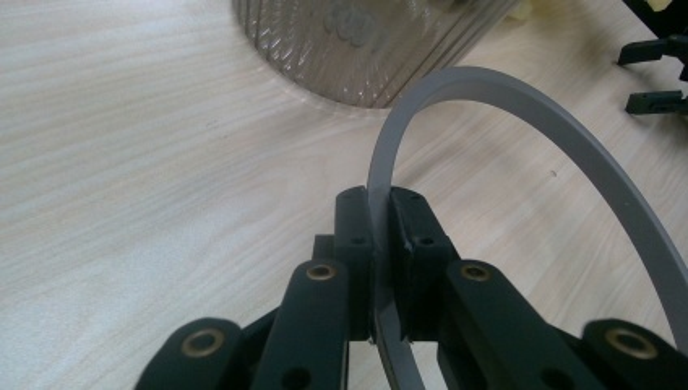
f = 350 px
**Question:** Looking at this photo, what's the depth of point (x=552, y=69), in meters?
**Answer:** 0.355 m.

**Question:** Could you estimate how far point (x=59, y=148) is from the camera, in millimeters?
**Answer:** 162 mm.

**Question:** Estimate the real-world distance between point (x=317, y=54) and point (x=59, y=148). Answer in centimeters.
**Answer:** 13.6 cm.

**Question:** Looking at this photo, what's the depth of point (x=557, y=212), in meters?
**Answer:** 0.270 m.

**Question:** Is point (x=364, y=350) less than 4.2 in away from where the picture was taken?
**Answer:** No.

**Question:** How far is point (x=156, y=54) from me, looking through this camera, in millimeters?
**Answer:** 199 mm.

